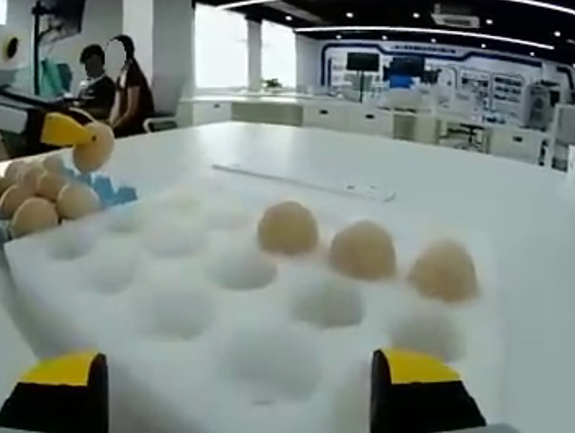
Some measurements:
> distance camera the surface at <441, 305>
approximately 17 cm
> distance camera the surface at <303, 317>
approximately 16 cm
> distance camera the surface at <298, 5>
approximately 540 cm
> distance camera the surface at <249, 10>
approximately 531 cm
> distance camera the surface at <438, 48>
approximately 579 cm
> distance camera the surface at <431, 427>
approximately 7 cm
